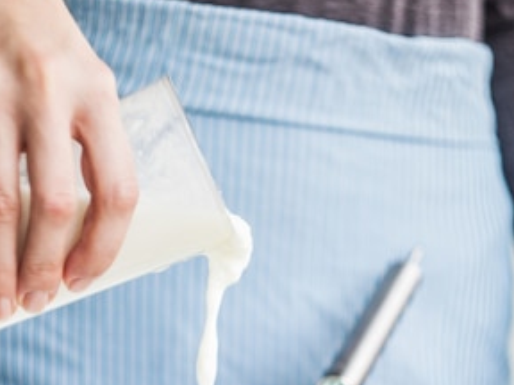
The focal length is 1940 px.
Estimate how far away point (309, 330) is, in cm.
108.1
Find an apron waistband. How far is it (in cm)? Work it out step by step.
Pixel: (279, 90)
Opposite edges: (72, 11), (489, 107)
Size in pixels = sqrt((489 - 72)^2 + (107 - 11)^2) = 428 px
Real size: about 24.0 cm
Distance from the camera = focal length * real size / size in pixels = 1940 * 24.0 / 428 = 108.8 cm
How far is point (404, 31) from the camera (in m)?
1.140
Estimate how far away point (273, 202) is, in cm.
107.9
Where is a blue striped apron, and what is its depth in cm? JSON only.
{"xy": [302, 289], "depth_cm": 108.0}
